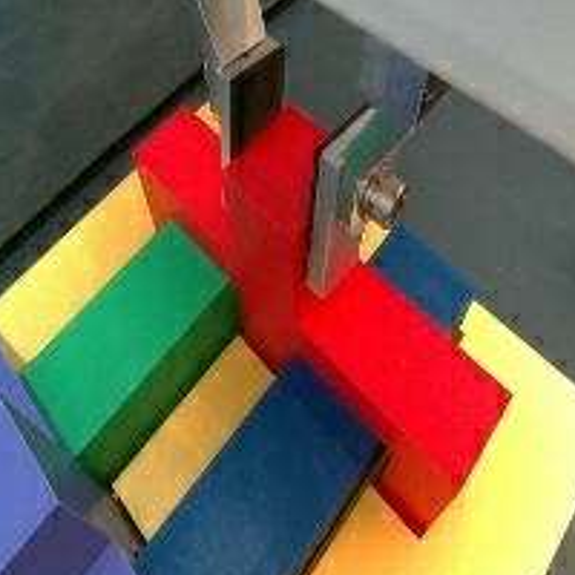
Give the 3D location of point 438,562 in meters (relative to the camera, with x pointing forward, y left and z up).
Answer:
(0.158, -0.053, -0.072)

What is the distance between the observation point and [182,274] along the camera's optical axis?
179 mm

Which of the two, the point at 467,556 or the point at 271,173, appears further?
the point at 467,556

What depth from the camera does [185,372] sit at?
7.15 inches

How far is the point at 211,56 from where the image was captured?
121 mm

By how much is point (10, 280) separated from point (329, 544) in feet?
0.800

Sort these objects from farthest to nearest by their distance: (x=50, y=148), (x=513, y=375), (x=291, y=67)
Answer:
(x=291, y=67)
(x=50, y=148)
(x=513, y=375)

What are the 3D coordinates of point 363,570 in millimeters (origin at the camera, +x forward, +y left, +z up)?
(157, -27, -75)

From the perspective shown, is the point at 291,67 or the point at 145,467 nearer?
the point at 145,467

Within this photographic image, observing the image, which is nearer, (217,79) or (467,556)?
(217,79)

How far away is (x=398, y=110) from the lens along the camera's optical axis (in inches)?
4.18

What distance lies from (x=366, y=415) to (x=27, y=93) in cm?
27.5

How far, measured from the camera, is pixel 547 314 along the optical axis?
0.855 ft

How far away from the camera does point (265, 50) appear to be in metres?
0.128

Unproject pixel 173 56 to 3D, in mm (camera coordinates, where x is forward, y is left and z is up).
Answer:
(341, 86, 131)

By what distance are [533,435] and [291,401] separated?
9.6 cm

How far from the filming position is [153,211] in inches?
8.11

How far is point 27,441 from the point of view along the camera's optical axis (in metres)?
0.105

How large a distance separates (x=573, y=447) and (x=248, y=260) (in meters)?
0.134

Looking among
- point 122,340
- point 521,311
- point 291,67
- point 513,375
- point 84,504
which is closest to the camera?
point 84,504

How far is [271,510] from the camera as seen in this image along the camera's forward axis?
5.48 inches

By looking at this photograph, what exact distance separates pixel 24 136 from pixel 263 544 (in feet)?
0.865

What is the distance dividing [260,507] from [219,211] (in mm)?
82
